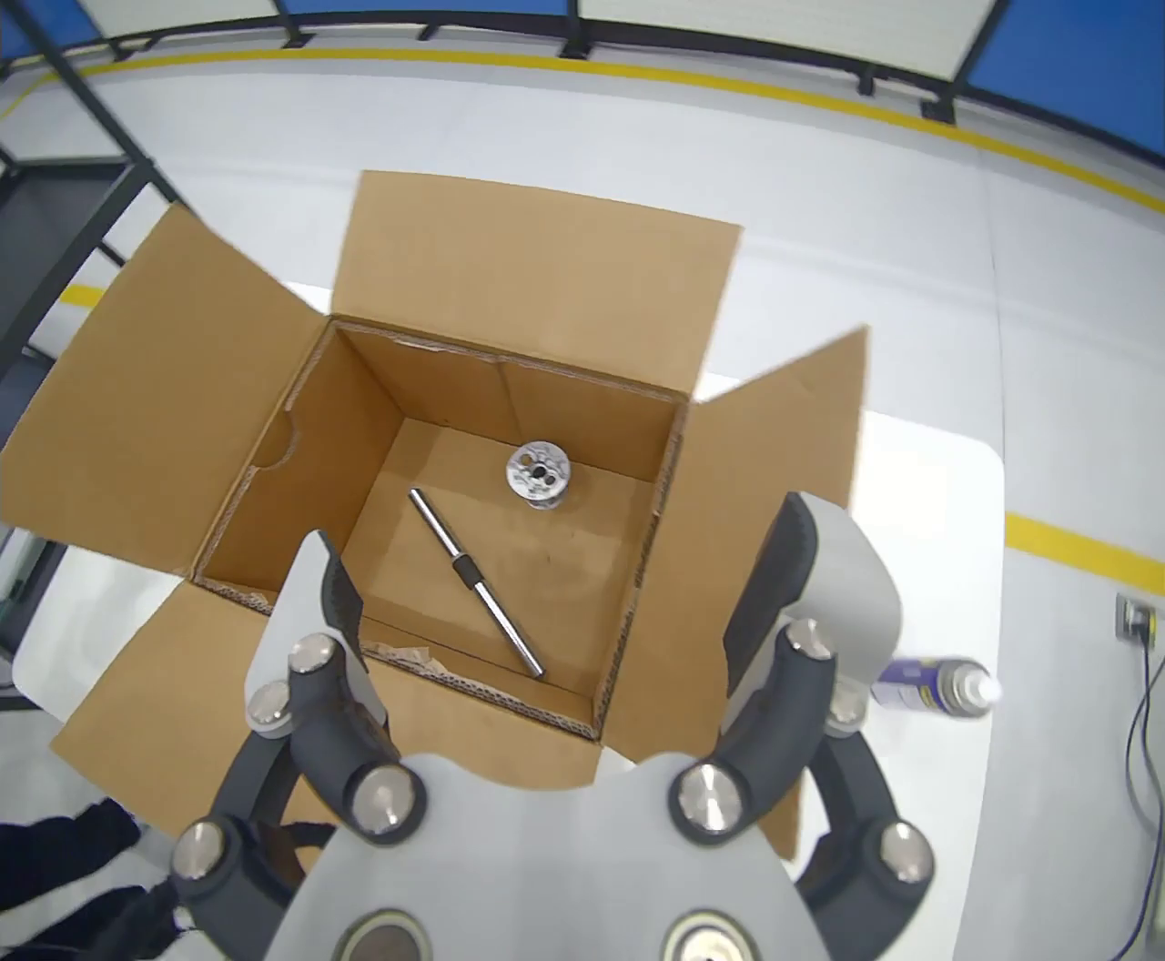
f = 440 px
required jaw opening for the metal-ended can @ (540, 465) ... 6.4 cm
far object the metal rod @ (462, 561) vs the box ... the metal rod
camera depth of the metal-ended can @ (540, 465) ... 41.6 cm
